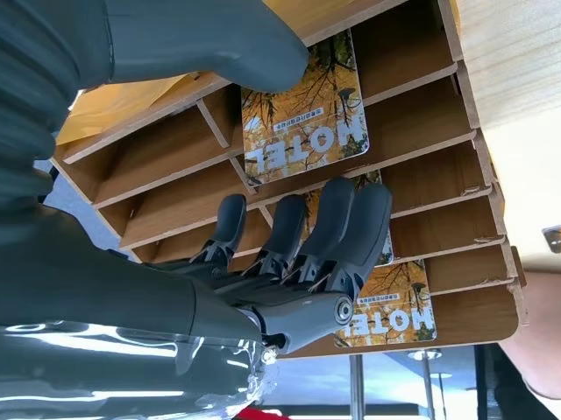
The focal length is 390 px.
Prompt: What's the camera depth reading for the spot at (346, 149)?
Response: about 13.6 cm

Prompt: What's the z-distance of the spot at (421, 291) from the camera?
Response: about 18.2 cm

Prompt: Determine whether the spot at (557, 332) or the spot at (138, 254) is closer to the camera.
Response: the spot at (138, 254)

